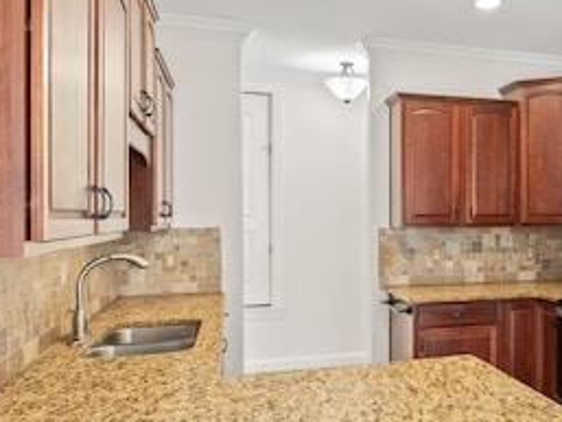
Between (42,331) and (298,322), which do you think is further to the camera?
(298,322)

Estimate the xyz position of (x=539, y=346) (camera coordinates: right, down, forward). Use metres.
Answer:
(1.62, 0.86, 3.53)

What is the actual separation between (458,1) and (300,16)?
1.01 metres

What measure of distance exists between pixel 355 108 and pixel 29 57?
454 cm

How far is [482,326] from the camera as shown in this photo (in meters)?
3.59

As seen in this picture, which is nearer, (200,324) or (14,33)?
(14,33)

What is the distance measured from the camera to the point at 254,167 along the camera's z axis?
5.53 m

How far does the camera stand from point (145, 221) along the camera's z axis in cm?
309

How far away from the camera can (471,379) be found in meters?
1.57

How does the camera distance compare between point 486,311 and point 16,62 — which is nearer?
point 16,62

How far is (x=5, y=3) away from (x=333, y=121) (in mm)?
4453

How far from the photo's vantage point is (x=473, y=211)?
12.9ft

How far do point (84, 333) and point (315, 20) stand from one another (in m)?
2.32

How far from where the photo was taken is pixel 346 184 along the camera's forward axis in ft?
18.2

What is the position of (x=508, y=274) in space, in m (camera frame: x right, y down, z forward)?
(1.71, 0.48, 4.28)

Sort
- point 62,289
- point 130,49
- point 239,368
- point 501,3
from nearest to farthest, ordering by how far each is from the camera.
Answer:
point 130,49
point 62,289
point 501,3
point 239,368

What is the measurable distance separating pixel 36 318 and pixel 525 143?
3016mm

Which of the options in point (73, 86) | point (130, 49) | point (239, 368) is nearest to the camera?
point (73, 86)

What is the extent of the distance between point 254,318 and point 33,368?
11.0 feet

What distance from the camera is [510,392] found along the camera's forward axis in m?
1.43

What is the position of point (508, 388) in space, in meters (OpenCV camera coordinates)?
(0.59, 0.47, 1.47)

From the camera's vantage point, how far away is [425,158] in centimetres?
396

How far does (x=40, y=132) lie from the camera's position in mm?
1214
